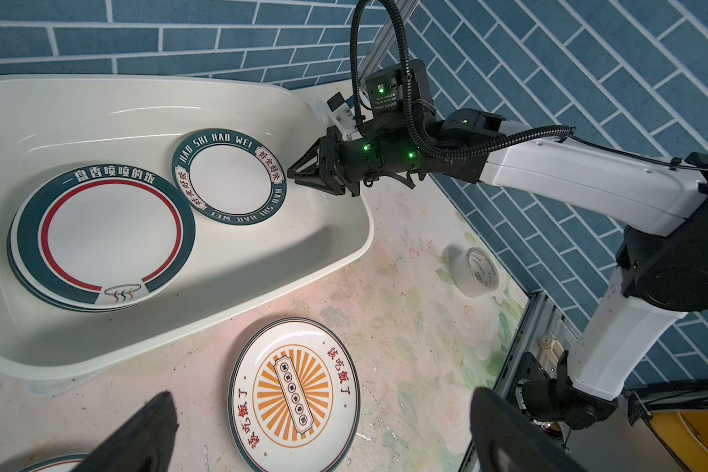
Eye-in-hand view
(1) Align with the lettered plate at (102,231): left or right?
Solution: left
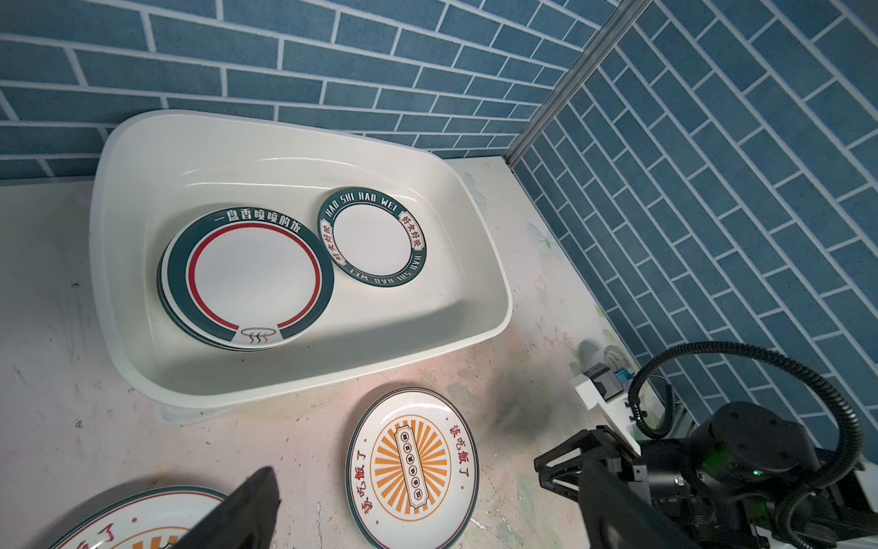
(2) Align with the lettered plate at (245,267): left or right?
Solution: left
